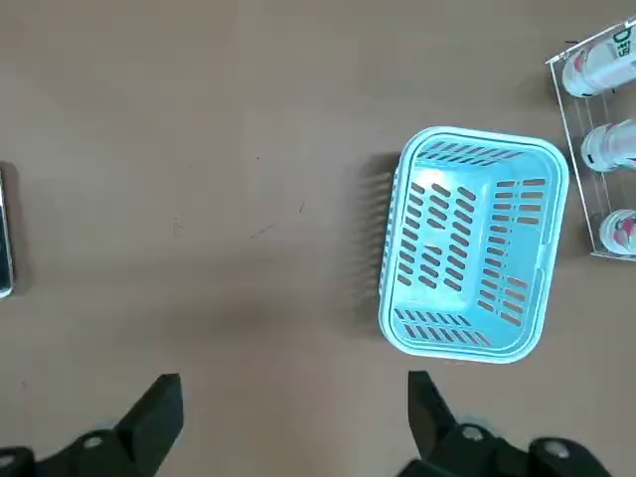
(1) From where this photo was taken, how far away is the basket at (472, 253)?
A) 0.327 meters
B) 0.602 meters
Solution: B
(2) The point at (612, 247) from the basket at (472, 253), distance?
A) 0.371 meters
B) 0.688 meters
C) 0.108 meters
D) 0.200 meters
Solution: D
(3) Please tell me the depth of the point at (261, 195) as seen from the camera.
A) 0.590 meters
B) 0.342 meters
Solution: A
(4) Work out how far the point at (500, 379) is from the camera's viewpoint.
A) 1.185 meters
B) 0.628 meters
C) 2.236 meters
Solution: B
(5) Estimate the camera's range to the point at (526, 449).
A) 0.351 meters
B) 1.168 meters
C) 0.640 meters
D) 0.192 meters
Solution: C
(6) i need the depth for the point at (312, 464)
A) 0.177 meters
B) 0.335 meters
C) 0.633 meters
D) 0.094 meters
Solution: C
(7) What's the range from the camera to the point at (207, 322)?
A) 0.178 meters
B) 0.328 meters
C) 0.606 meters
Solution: C
